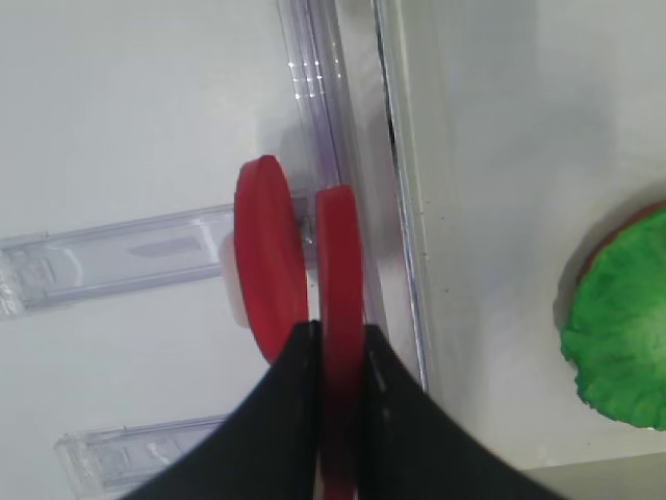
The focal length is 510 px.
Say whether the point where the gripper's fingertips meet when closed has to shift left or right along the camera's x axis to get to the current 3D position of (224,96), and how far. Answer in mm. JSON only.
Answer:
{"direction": "left", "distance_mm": 47}

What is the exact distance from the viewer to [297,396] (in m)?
0.084

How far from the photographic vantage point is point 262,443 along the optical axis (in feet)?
0.232

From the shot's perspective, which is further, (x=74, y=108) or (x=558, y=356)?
(x=558, y=356)

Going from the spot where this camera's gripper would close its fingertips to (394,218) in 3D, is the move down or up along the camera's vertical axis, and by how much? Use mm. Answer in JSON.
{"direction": "up", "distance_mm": 32}

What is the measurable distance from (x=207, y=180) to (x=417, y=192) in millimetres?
94

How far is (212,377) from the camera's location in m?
0.263

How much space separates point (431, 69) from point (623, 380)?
0.166 meters

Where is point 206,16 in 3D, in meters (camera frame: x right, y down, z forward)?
(-0.051, -0.083, 0.204)

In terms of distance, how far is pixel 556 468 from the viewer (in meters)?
0.279

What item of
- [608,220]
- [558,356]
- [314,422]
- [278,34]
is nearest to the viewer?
[314,422]

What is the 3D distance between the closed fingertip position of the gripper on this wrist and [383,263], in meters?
0.120

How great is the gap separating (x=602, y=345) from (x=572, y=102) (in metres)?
0.106

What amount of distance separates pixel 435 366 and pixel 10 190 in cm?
21.6

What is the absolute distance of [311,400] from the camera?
0.090 metres

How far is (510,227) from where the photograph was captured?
23.1 cm

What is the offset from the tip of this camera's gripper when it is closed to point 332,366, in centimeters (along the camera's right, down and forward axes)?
(-0.1, -0.3, -2.9)

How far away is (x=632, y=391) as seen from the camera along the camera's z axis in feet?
0.779

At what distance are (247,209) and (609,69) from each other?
6.13 inches

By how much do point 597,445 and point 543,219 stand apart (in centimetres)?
13.6

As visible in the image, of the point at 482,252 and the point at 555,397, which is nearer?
the point at 482,252

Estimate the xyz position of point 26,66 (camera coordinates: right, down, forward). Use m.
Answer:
(-0.127, -0.066, 0.212)

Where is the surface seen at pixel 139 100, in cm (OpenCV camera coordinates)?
(-8.2, -5.3, 21.5)

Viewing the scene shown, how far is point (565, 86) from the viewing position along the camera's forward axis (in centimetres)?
20.8

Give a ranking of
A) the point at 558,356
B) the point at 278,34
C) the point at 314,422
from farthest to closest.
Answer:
the point at 558,356 → the point at 278,34 → the point at 314,422

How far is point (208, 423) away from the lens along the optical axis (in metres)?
0.273
